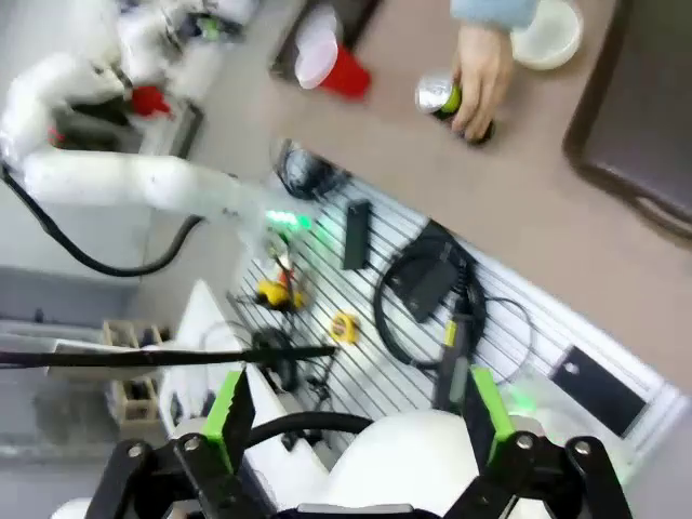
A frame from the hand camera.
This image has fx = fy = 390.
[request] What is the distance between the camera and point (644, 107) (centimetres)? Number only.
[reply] 32.3
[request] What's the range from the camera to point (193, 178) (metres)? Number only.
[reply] 0.761
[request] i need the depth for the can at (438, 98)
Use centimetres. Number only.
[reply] 39.8
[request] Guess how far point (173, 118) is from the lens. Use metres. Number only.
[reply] 3.925
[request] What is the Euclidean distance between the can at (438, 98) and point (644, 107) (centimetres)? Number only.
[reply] 24.8
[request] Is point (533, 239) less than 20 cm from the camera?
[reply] No.
